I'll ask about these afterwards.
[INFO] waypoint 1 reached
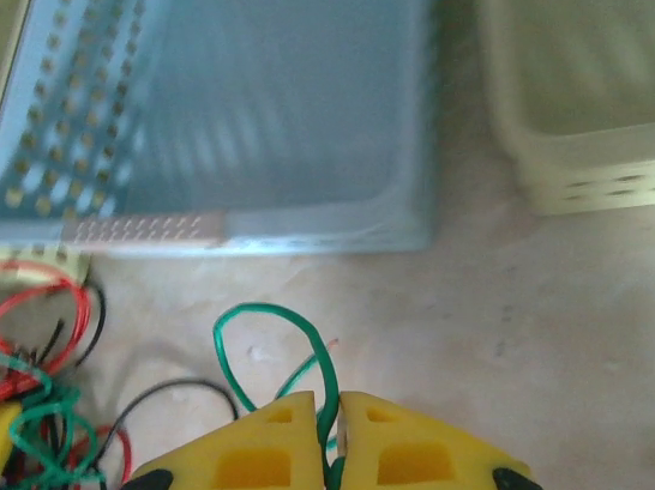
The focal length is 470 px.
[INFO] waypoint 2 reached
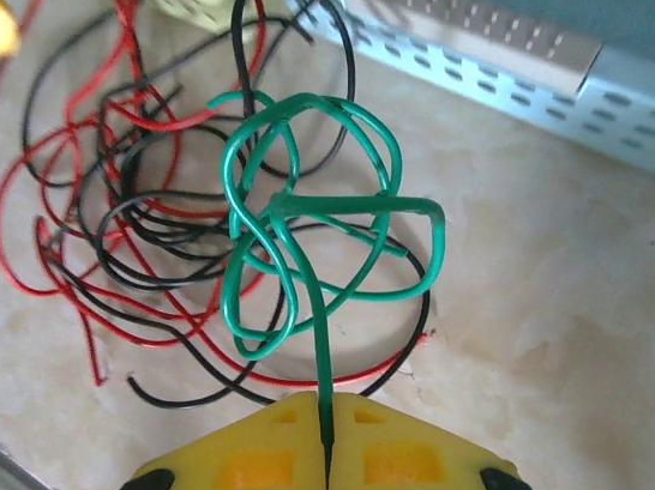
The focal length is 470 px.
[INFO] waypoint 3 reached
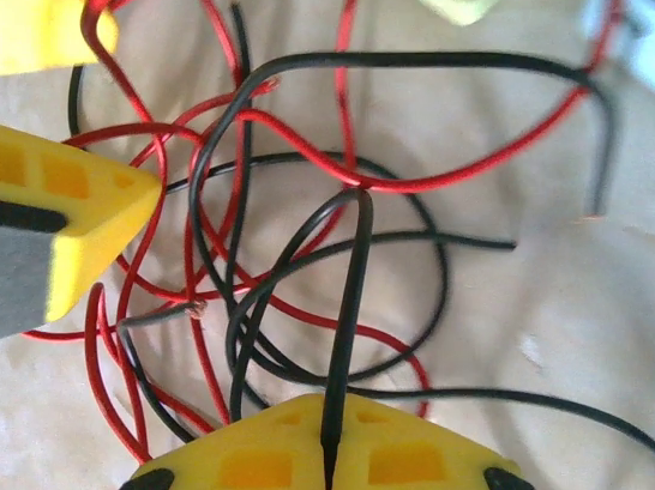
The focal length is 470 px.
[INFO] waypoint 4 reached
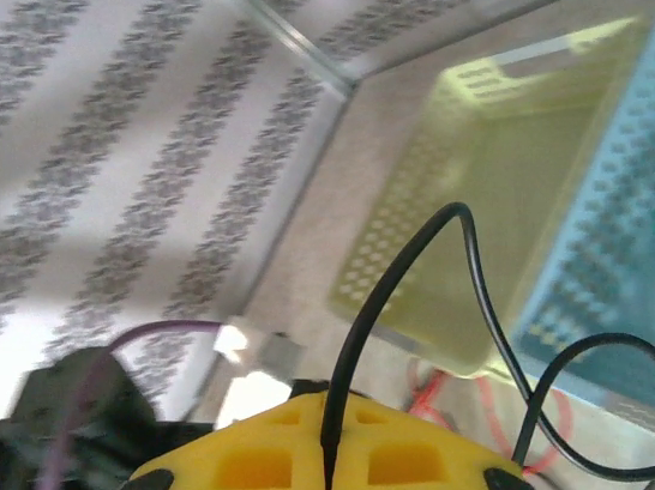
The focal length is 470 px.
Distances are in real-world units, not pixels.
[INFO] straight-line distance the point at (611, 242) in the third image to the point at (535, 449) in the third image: 2.5 inches
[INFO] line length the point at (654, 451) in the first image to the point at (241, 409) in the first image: 6.7 inches
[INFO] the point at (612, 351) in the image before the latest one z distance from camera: 5.3 inches
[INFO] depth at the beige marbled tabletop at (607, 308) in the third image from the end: 7.6 inches
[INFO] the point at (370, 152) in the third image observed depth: 6.1 inches
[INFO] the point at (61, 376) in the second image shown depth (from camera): 10.0 inches
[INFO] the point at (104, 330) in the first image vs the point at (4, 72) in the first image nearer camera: The point at (4, 72) in the first image
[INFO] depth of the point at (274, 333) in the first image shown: 9.3 inches
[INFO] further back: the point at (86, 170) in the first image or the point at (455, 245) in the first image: The point at (86, 170) in the first image
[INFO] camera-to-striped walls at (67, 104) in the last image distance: 27.4 inches
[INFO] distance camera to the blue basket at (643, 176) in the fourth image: 12.9 inches
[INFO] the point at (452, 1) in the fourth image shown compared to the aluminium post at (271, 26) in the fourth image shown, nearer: The point at (452, 1) in the fourth image shown
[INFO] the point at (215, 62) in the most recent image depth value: 31.9 inches
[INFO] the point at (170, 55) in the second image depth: 10.4 inches
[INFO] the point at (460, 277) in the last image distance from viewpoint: 18.1 inches
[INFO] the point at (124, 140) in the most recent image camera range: 29.2 inches
